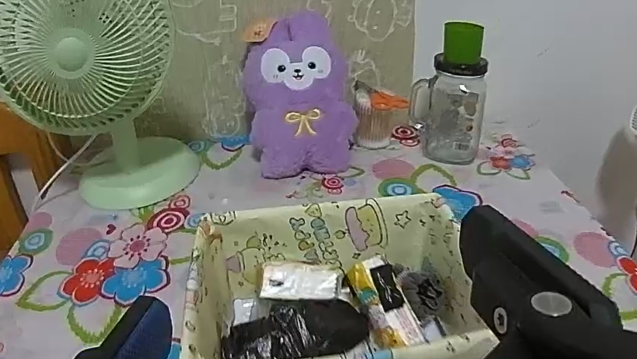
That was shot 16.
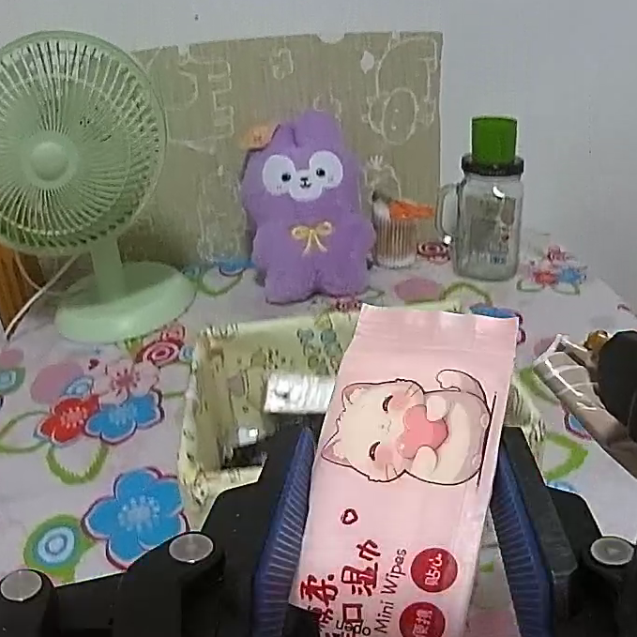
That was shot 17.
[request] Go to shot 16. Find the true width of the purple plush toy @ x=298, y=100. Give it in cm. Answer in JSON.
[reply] {"value_cm": 13.5}
